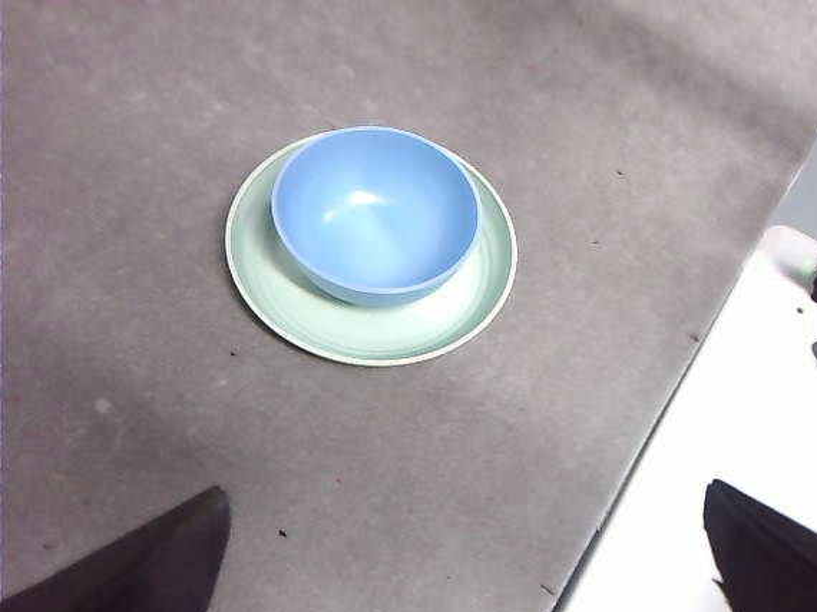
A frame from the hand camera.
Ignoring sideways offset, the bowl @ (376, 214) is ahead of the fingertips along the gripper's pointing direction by 15 inches.
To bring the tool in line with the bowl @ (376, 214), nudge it left.
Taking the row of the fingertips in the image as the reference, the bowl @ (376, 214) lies above it.
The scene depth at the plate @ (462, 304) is 18 inches.
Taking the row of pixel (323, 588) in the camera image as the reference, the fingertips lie above it.
